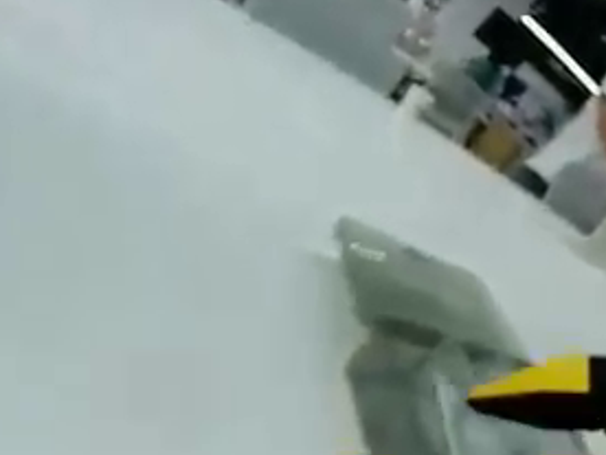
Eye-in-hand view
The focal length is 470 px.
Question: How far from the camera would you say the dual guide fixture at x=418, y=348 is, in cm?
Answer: 30 cm.

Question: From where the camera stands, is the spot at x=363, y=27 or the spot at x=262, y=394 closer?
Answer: The spot at x=262, y=394.

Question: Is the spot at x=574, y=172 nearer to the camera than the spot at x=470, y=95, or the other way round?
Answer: The spot at x=574, y=172.

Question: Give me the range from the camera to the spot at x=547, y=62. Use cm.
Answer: 440 cm.

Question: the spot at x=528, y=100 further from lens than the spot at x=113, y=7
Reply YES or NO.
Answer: YES.

